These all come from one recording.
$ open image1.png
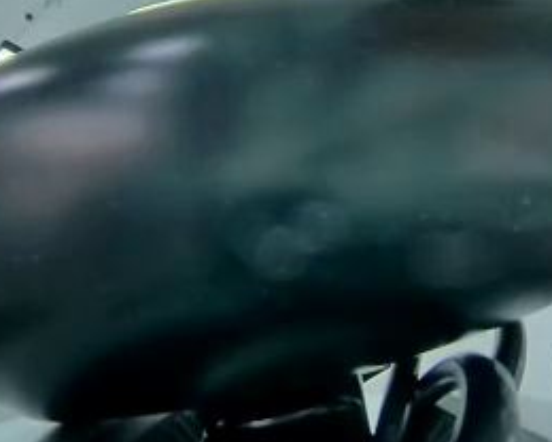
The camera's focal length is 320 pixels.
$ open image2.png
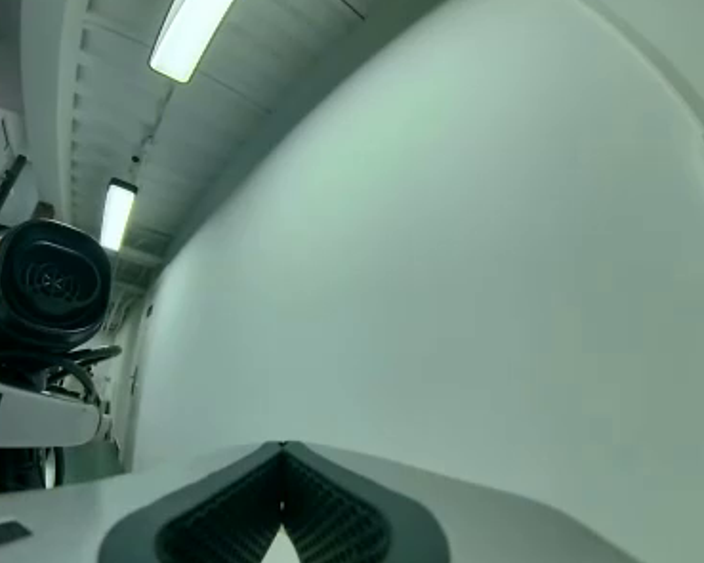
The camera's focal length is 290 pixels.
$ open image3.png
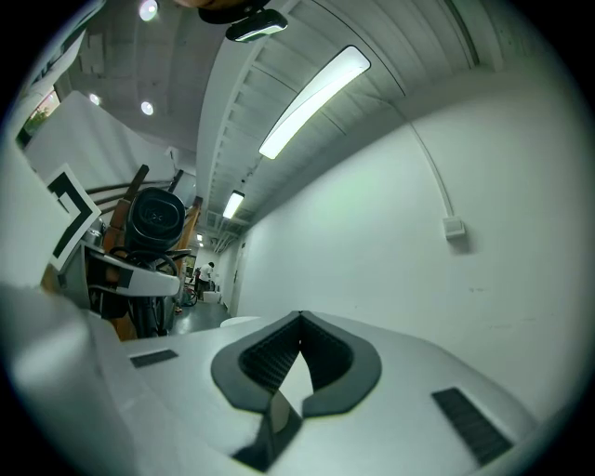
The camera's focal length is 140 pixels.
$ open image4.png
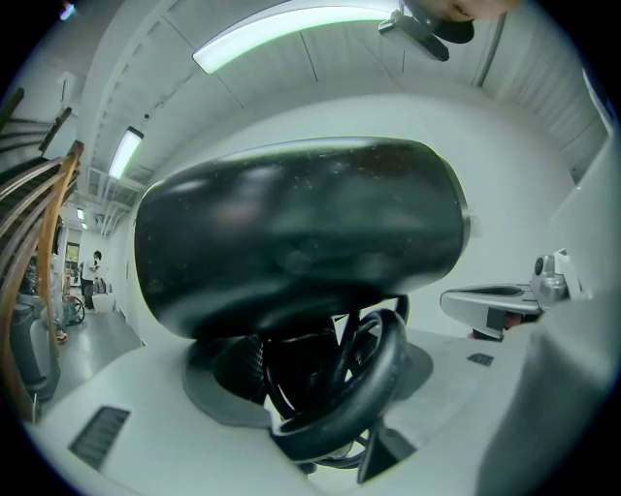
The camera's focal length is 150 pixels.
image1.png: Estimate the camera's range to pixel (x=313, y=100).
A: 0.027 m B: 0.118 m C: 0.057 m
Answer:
C: 0.057 m
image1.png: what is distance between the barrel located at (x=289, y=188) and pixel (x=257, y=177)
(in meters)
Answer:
0.006 m
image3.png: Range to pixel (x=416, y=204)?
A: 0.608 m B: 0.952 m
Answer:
A: 0.608 m
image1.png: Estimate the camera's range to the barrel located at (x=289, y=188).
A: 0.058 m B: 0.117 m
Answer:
A: 0.058 m
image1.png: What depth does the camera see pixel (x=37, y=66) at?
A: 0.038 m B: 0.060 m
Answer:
B: 0.060 m
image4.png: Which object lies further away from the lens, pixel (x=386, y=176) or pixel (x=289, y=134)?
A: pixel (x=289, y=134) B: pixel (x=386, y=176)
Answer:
A: pixel (x=289, y=134)
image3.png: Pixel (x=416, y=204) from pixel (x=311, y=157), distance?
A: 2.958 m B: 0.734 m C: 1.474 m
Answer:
C: 1.474 m
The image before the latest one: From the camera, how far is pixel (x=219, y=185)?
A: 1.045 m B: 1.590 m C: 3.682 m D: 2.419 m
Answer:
D: 2.419 m
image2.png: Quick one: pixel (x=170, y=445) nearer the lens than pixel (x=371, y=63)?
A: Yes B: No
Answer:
B: No
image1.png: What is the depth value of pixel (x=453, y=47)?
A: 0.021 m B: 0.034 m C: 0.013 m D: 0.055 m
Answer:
D: 0.055 m
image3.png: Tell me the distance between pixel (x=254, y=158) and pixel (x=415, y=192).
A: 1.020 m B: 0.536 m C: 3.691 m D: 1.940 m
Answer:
D: 1.940 m
